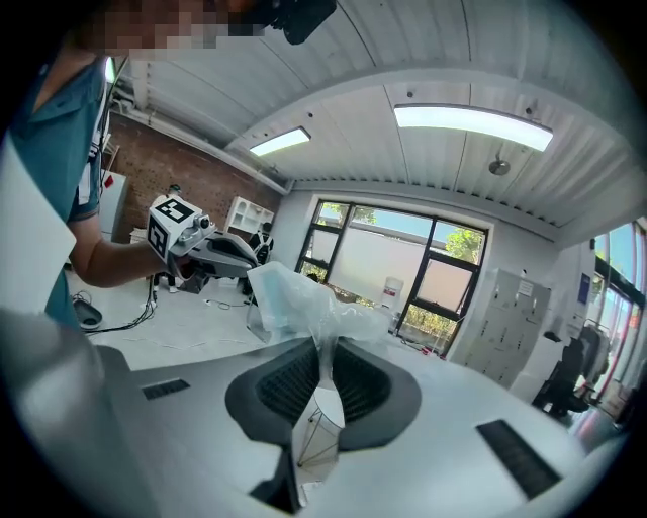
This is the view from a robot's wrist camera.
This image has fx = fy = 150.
1. So how far away from us is the point at [392, 237] in this picture? Tell me briefly.
Around 3.72 m.
2. What's nearer the camera in this picture, the point at [398, 248] or the point at [262, 142]? Tell me briefly.
Closer: the point at [262, 142]
3. For the point at [450, 345] and the point at [221, 194], which is farther from the camera? Tell me briefly.
I think the point at [221, 194].
4. Straight-line distance, the point at [398, 248] to the point at [392, 237]? Tell me briefly.
Around 0.33 m, point to point.
5. Say the depth of the point at [365, 177]. Tell me briefly.
About 3.60 m.
6. Say the depth of the point at [348, 182]. Tell me briefly.
4.02 m, roughly.
